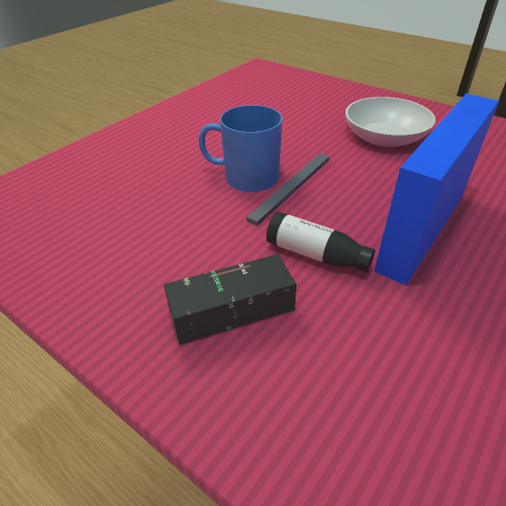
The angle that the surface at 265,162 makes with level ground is 89 degrees.
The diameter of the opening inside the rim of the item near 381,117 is 15.1 centimetres.
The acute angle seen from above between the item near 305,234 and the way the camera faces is 59 degrees.
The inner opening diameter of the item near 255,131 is 8.9 centimetres.
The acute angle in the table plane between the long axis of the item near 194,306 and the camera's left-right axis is 20 degrees.
